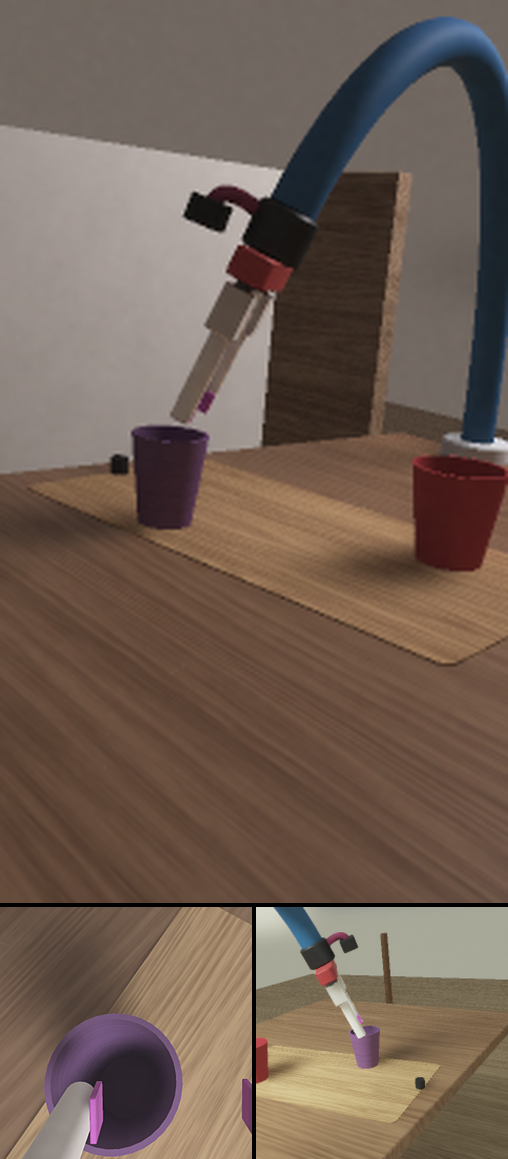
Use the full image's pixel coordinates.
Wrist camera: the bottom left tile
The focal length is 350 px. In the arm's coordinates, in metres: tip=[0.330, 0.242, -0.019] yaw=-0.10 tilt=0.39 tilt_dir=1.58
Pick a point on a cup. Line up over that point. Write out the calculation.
Cup: pixel (125, 1077)
Where the gripper would land: (171, 1099)
Gap right in the image ≈ -0.031 m
Gap up in the image ≈ 0.015 m
Image right, in the arm's axes = (cos(yaw), sin(yaw)) = (cos(-0.10), sin(-0.10)) = (0.995, -0.100)
Image up, in the arm's axes = (-sin(yaw), cos(yaw)) = (0.100, 0.995)
Move = gap right · image right + gap up · image up = -0.031 · (0.995, -0.100) + 0.015 · (0.100, 0.995) = (-0.029, 0.018) m
Target = tip + move = (0.330, 0.242) + (-0.029, 0.018) = (0.301, 0.260) m
Length of the move = √((-0.029)² + 0.018²) = 0.034 m
Lined up before moving (within 0.02 m)? 0.034 ≥ 0.02, so no
